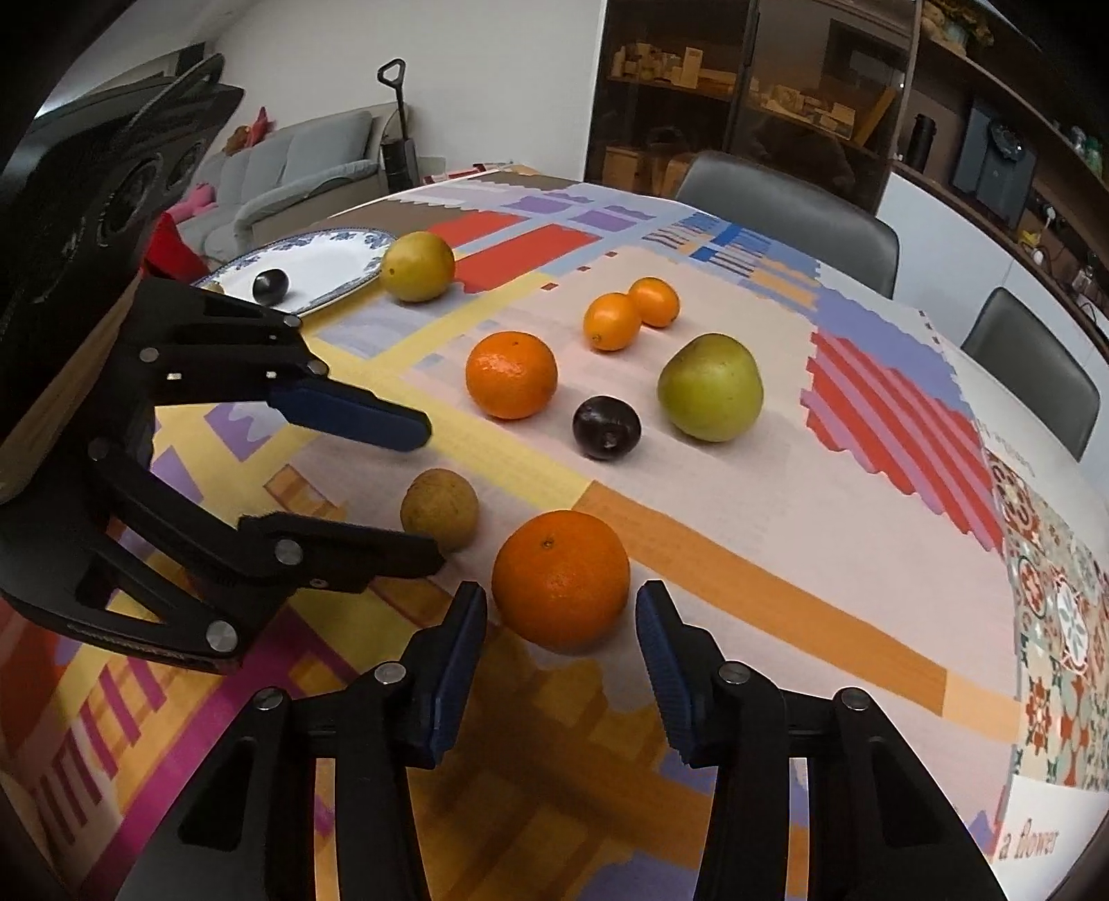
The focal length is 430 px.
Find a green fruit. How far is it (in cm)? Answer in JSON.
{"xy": [710, 389], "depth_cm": 16.3}
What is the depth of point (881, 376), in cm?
26.8
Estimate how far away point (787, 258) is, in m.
0.429
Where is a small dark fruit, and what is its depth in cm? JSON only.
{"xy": [606, 427], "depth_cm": 16.4}
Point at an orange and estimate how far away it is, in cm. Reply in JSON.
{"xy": [560, 570], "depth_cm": 11.0}
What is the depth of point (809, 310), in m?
0.325
